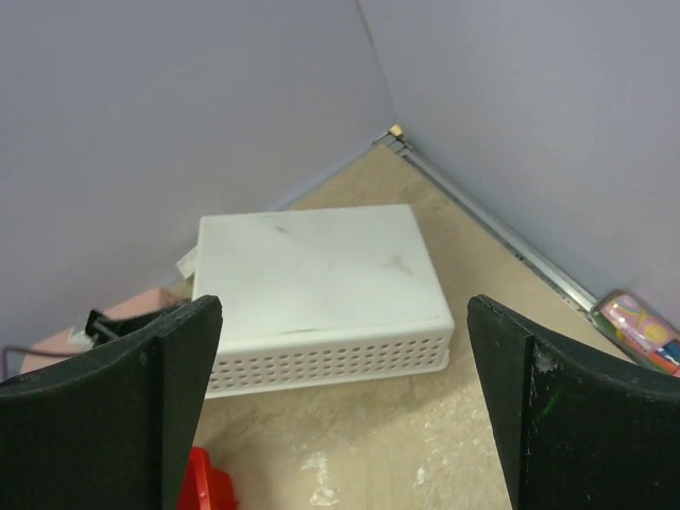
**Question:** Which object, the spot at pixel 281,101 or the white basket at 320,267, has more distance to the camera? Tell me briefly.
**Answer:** Looks like the spot at pixel 281,101.

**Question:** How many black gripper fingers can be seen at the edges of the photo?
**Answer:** Two

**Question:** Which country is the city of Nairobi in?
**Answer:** Nairobi is in Kenya.

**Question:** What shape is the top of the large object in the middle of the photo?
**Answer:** It is roughly rectangular and flat, with rounded corners.

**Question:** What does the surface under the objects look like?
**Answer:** It is a worn, tan or brownish surface with some pale scuffed patches.

